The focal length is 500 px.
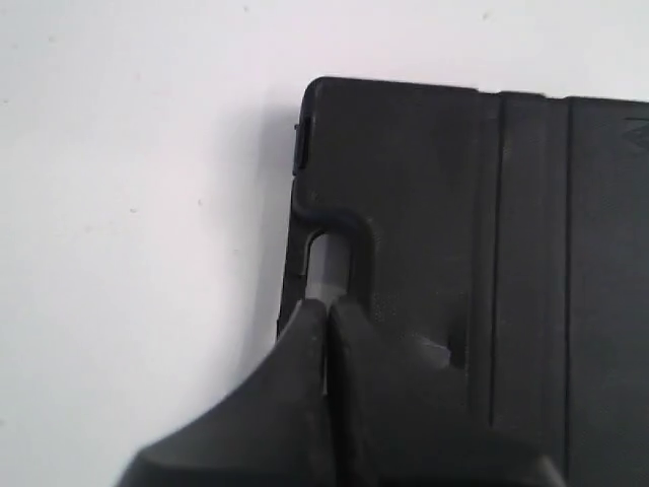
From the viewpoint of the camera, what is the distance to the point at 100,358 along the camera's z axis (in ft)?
1.056

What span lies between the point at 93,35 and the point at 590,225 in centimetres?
35.1

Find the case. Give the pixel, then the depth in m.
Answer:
[487,233], 0.282 m

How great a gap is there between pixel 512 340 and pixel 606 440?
0.228ft

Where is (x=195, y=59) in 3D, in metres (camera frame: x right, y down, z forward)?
(-0.091, -0.115, 0.358)

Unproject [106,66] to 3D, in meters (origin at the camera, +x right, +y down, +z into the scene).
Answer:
(-0.152, -0.109, 0.356)

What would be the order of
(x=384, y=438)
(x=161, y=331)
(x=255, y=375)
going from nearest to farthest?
(x=384, y=438) → (x=255, y=375) → (x=161, y=331)

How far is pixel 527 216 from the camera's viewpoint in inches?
11.23

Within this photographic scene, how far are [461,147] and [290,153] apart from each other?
0.388 ft

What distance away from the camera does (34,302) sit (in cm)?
32.7

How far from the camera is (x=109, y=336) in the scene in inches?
12.77

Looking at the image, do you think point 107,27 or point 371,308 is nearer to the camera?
point 371,308

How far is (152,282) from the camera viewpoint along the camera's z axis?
331 mm

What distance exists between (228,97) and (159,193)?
82 millimetres

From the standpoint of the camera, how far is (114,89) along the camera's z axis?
0.354 metres

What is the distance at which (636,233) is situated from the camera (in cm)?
28.5

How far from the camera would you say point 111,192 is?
34.1 cm

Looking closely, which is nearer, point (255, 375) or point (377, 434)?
point (377, 434)
